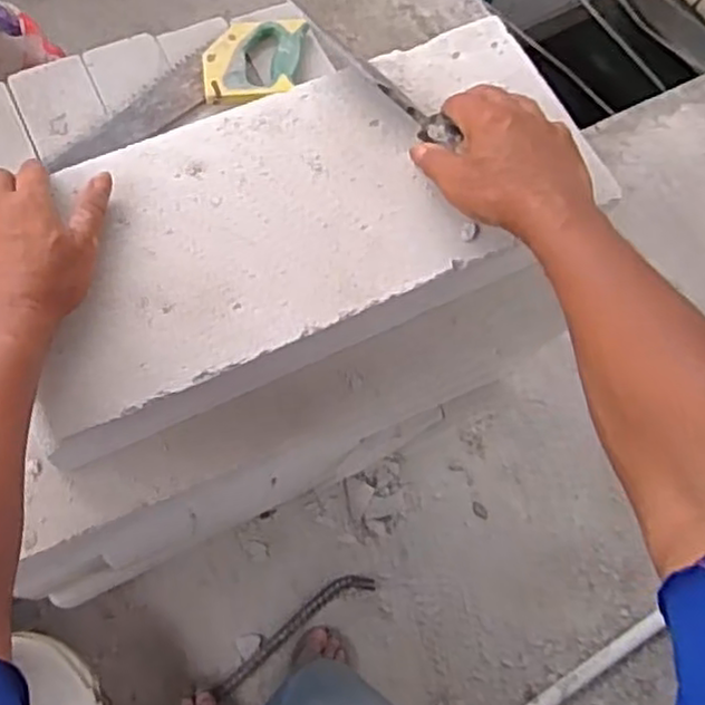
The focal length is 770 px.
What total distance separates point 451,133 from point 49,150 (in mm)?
533

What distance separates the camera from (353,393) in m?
0.667

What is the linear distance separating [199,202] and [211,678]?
96.9cm

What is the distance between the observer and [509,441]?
1532 millimetres

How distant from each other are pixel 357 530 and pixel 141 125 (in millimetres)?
827

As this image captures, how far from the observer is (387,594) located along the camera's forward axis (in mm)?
1398

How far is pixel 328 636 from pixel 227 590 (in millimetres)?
185

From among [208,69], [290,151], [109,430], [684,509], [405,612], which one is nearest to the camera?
[684,509]

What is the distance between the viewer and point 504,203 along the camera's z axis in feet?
1.779

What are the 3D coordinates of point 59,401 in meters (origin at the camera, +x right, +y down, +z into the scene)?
(-0.203, 0.033, 0.500)

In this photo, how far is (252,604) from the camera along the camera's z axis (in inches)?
52.79

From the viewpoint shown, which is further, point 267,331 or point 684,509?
point 267,331

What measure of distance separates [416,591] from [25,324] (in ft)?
3.608

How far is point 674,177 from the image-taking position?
184.3 centimetres

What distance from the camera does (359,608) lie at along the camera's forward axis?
4.515ft

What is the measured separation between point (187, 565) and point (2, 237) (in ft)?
3.119

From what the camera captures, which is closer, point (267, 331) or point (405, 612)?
point (267, 331)

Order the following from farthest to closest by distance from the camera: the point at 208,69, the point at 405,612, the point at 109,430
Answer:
1. the point at 405,612
2. the point at 208,69
3. the point at 109,430

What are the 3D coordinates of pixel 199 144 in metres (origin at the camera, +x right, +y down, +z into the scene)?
(-0.124, -0.165, 0.585)

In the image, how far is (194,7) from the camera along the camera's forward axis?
170.8 cm

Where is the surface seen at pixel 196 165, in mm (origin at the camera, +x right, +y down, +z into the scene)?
(-125, -146, 579)

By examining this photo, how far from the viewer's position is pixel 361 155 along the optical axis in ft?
2.011

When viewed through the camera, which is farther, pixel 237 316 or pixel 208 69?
pixel 208 69
